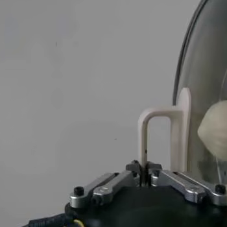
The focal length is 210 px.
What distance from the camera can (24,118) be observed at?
545mm

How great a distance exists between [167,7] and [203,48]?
256 mm

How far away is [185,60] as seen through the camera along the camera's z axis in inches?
11.10

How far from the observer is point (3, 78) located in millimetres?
534

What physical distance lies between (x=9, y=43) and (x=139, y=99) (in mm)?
331

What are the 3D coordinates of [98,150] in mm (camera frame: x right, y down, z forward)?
(-37, 94, 541)

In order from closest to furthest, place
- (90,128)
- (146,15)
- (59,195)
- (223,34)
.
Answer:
1. (223,34)
2. (146,15)
3. (90,128)
4. (59,195)

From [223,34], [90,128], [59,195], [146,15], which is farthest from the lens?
[59,195]

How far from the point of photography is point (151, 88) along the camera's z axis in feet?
1.650

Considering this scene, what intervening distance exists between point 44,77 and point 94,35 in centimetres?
15.5

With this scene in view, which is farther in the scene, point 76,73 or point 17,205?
point 17,205

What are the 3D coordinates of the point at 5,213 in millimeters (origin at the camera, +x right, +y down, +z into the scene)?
(-292, 272, 598)

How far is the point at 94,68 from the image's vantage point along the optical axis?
1.655ft

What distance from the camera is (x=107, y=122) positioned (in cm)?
52.6

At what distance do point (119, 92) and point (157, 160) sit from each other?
0.645 feet

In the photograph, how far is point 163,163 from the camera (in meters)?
0.533

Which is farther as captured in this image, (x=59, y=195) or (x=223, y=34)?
(x=59, y=195)

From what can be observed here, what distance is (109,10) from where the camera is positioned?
0.478 m

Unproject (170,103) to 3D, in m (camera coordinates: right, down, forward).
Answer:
(0.138, -0.024, 0.506)

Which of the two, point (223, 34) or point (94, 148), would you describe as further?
point (94, 148)

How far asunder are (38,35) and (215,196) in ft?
1.626

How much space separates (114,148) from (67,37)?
285 mm

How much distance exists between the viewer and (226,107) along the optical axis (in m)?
0.244
